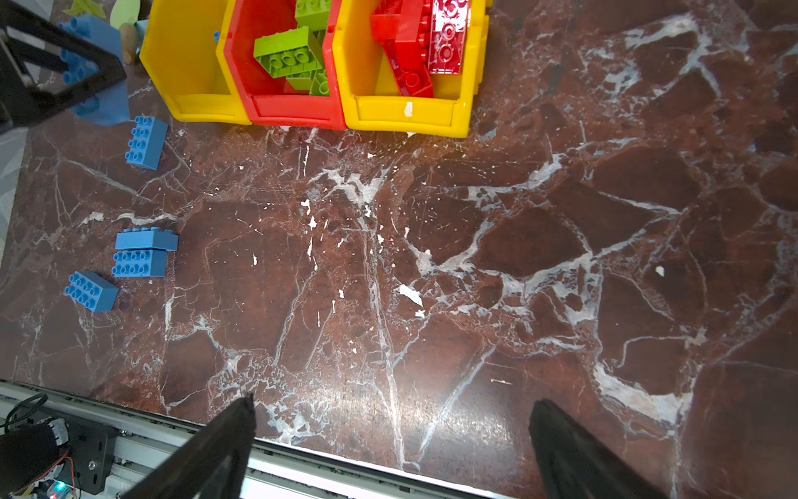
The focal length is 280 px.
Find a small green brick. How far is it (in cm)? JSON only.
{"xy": [286, 53], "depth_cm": 28.9}
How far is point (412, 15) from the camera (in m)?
0.244
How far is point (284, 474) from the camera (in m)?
0.290
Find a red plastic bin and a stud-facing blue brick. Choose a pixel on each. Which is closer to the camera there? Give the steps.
Red plastic bin: at (275, 104), depth: about 29.7 cm
Stud-facing blue brick: at (145, 144), depth: about 38.0 cm
Compare the depths: 29.7 < 38.0
Closer: red plastic bin
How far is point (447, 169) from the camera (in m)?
0.280
